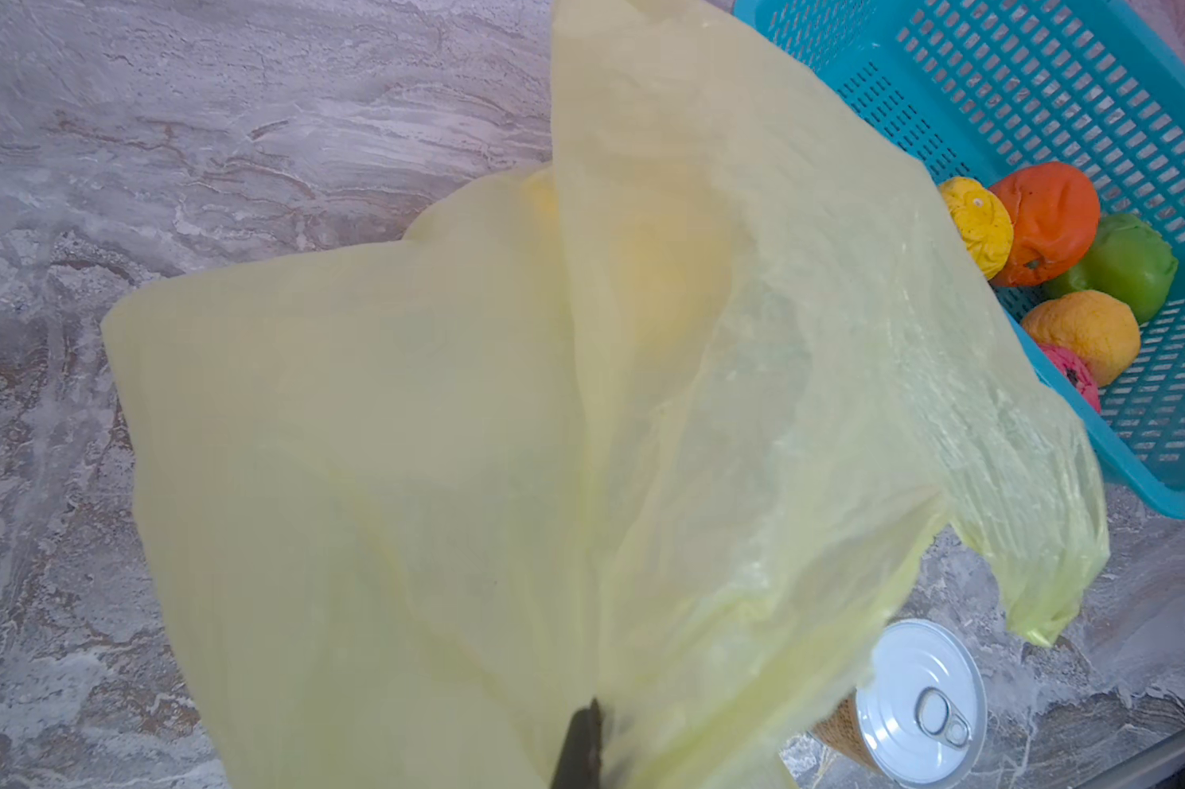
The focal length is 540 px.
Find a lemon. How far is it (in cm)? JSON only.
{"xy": [977, 224], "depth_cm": 33.6}
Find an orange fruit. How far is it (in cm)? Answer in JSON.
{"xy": [1048, 222], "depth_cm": 35.4}
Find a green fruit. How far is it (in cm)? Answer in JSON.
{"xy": [1124, 262], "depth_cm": 36.8}
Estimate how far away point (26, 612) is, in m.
0.25
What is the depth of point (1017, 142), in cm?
41.9
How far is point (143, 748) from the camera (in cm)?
24.7
